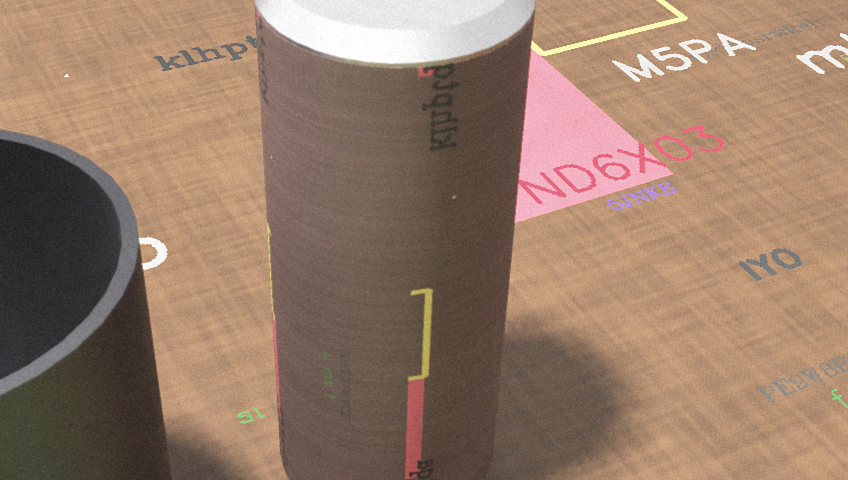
In this image, is the spot at 327,416 over 60 centimetres away from the camera? Write 1 for yes and 0 for no. 0
Give the depth of the spot at 438,29 relative to the camera. (Unit: cm) Roughly is fine. 23 centimetres
Say the depth of the spot at 337,478. (Unit: cm) Roughly is fine. 30 centimetres
Give the depth of the spot at 483,275 relative to the camera. (Unit: cm) Roughly is fine. 27 centimetres
More than 100 centimetres between the camera and the spot at 248,93? Write 1 for yes and 0 for no. 0
From this vantage point, how far off is the spot at 753,110 (cm)? Roughly is fine. 46 centimetres
